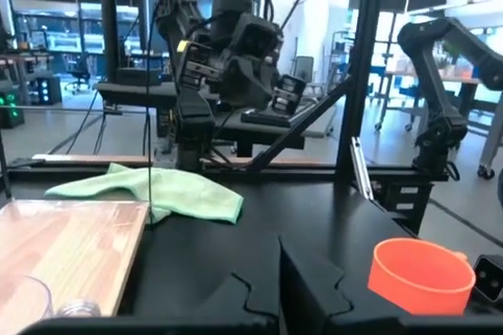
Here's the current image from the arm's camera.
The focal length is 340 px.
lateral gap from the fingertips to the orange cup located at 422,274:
Right: 17 cm.
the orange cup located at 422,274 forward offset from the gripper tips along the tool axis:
20 cm.
